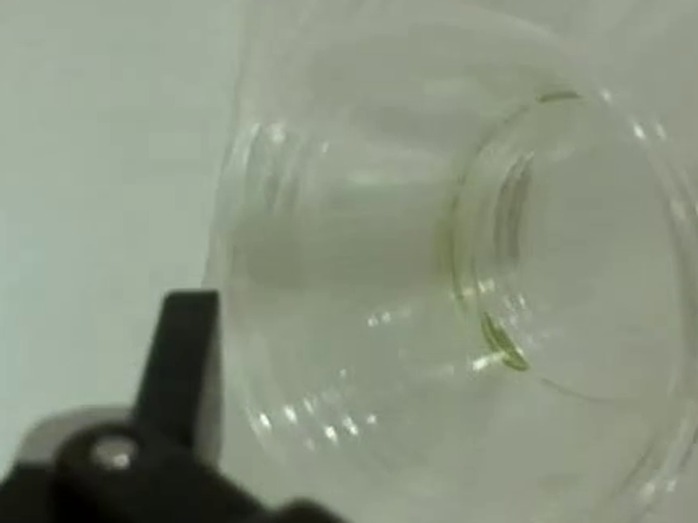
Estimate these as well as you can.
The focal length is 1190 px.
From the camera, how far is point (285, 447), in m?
It's about 0.267m away.

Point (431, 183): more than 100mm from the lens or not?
yes

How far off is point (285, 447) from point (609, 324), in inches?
About 3.9in, straight-line.

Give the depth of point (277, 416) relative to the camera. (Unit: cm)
Roughly 26.2cm.

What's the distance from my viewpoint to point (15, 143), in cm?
Point (15, 143) sits about 20.3cm away.

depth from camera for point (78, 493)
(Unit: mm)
The depth is 110mm.

